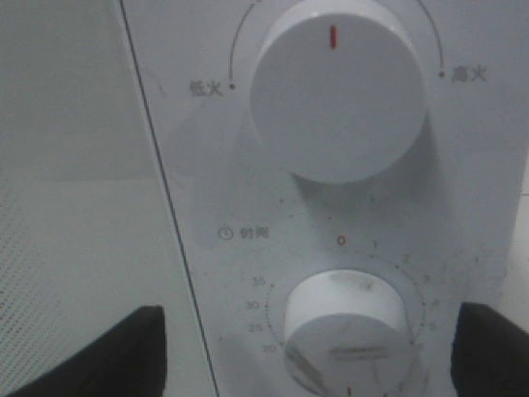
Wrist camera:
How far should the end effector advance along its axis to be level with the timer knob @ [347, 334], in centimetres? Answer in JSON. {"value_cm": 0.9}
